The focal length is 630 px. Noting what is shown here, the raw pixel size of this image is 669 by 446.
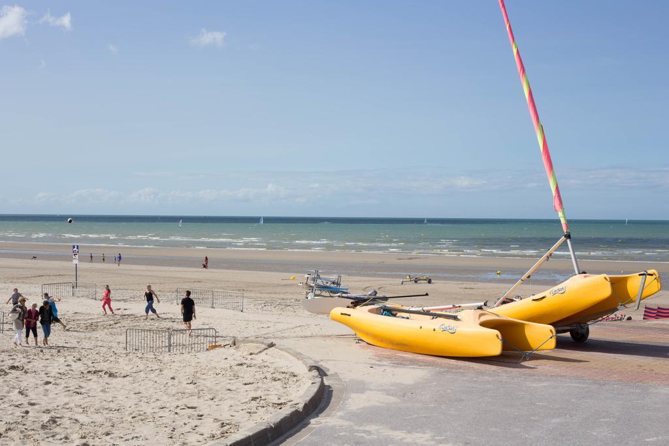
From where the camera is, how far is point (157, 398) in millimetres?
10258

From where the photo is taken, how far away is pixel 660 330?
1803 centimetres

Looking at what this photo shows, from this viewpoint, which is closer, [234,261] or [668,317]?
[668,317]

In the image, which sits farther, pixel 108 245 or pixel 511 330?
pixel 108 245

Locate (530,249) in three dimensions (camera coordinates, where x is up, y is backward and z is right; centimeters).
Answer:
(-311, -7294, 2271)

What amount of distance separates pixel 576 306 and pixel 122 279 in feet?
89.4

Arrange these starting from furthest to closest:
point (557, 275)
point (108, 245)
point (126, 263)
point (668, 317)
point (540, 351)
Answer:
point (108, 245), point (126, 263), point (557, 275), point (668, 317), point (540, 351)

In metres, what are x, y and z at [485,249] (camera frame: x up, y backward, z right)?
(-3.08, -74.19, 17.85)

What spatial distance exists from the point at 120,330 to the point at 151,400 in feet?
27.9

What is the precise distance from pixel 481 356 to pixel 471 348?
14.1 inches

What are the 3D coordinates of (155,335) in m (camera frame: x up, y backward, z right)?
(-3.07, -17.17, -4.90)

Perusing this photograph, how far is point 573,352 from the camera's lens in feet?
48.3

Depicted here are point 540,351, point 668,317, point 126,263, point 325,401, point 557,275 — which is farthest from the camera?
point 126,263

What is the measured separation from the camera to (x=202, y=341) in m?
16.4

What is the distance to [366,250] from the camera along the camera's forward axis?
70.2 m

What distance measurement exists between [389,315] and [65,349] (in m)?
7.77

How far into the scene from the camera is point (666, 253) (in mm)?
68000

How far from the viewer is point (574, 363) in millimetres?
13375

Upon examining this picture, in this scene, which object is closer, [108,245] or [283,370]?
[283,370]

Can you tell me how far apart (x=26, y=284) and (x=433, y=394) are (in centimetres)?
2730

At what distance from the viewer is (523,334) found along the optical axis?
13719 millimetres

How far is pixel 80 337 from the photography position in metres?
16.6

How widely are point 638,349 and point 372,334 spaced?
253 inches
